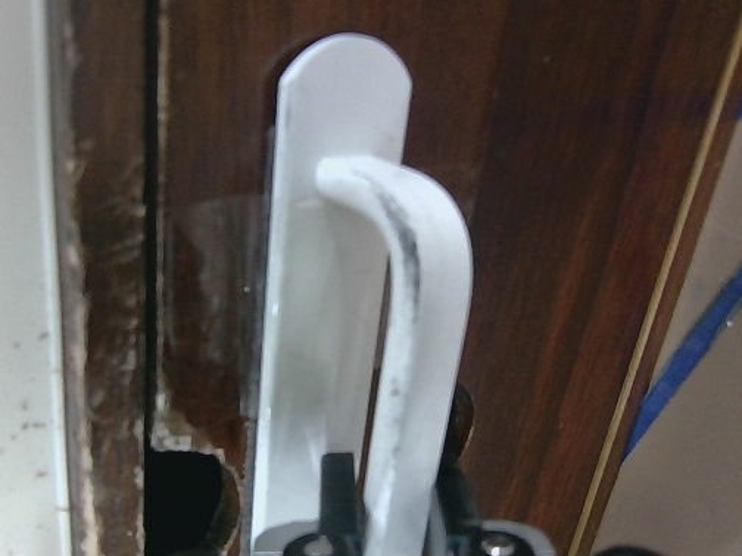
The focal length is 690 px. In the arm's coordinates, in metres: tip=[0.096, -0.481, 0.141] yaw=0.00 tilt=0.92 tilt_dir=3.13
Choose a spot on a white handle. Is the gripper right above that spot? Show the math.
White handle: at (411, 340)
Going straight down, the gripper lands at: (702, 380)
Offset right in the picture: about 0.029 m (measured parallel to the ground, though from here the point appears left of the landing spot)
Offset up in the picture: about 0.043 m
Picture right, in the arm's axes = (cos(yaw), sin(yaw)) = (cos(0.00), sin(0.00)) = (1.000, 0.000)
Picture up, in the arm's axes = (-sin(yaw), cos(yaw)) = (0.000, 1.000)
Move = offset right * picture right + offset up * picture up = 0.029 * (1.000, 0.000) + 0.043 * (0.000, 1.000) = (0.029, 0.043) m
Goal = tip + move = (0.096, -0.481) + (0.029, 0.043) = (0.125, -0.438) m
Length of the move = sqrt(0.029^2 + 0.043^2) = 0.052 m
Lined up (within 0.02 m)? 0.052 >= 0.02, so no
